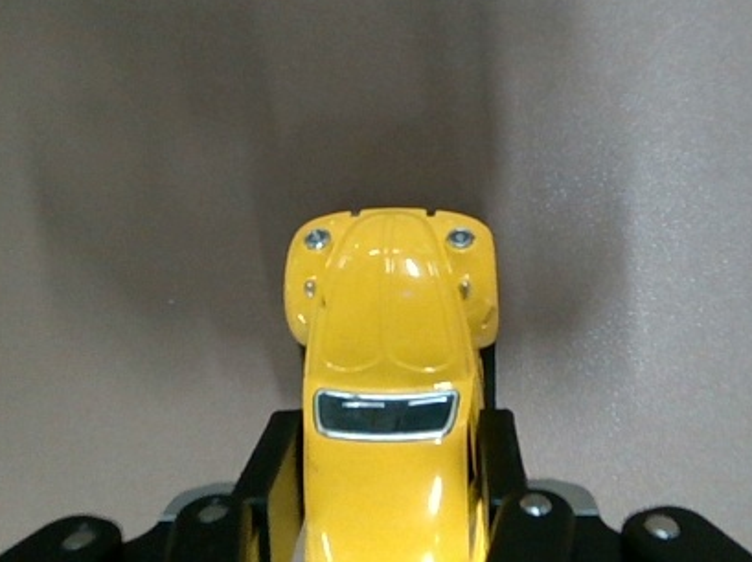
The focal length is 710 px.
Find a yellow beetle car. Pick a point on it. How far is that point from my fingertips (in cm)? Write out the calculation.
Where the fingertips would meet: pixel (393, 443), depth ~ 16.4 cm
Yellow beetle car: pixel (388, 287), depth ~ 13.6 cm
Ahead = object depth - fingertip depth = 13.6 - 16.4 = -2.8 cm
Right of the fingertips ~ 0.1 cm
Down from the fingertips ~ -4.0 cm
Straight-line distance = sqrt(ahead**2 + right**2 + down**2) = sqrt((-2.8)**2 + 0.1**2 + (-4.0)**2) = 4.9 cm
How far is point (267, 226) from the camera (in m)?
0.171
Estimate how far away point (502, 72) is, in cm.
16.3
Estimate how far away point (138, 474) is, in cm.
18.5
